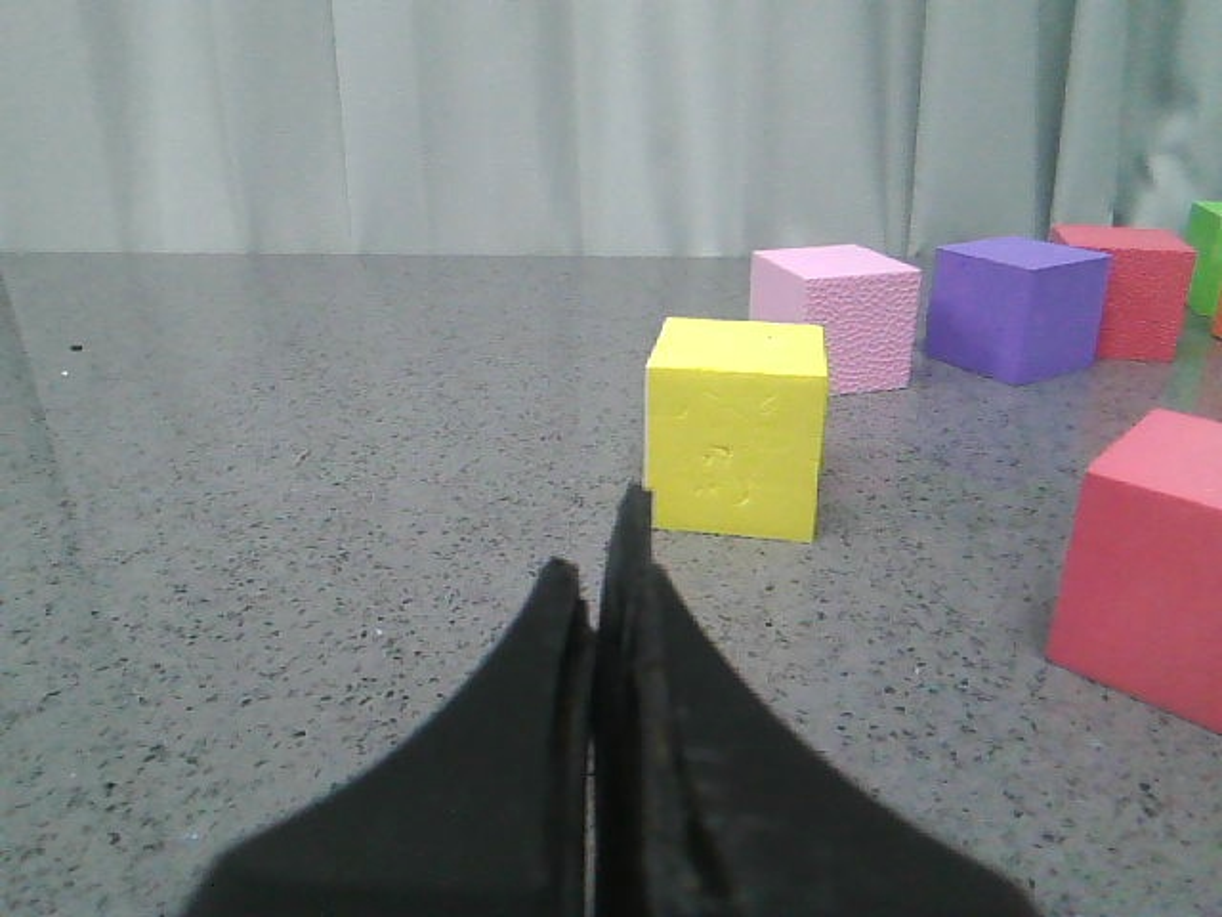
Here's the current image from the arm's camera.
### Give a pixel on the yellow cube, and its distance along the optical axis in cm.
(739, 430), 31.7 cm

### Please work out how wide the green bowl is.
I can't spot any green bowl.

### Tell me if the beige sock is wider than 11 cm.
I don't see a beige sock.

